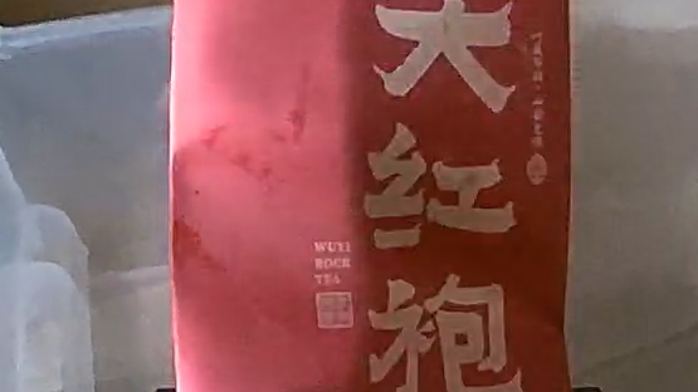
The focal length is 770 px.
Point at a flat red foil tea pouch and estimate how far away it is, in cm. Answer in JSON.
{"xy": [370, 268], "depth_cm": 10.0}
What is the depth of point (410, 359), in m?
0.10
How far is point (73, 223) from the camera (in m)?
0.19
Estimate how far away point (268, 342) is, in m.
0.10
